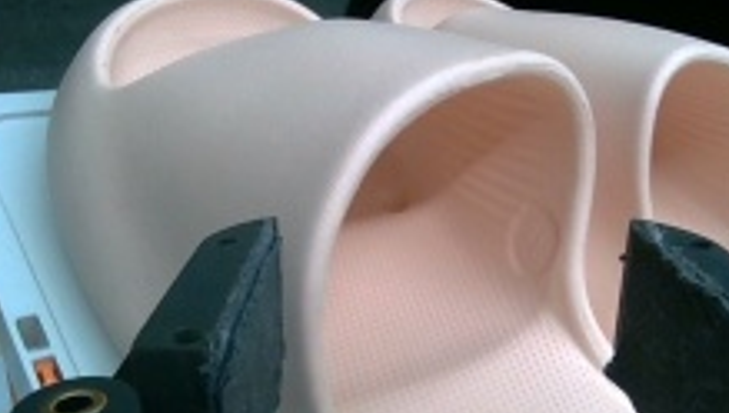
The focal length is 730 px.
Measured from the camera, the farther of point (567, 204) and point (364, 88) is point (567, 204).
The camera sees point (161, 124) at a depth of 155 millimeters.
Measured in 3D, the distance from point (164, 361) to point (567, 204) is 118 millimeters.
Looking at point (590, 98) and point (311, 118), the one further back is point (590, 98).
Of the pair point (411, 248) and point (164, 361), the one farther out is point (411, 248).
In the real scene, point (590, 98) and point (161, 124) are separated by 103 millimeters, point to point.
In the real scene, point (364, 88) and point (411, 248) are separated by 68 millimeters, point to point.
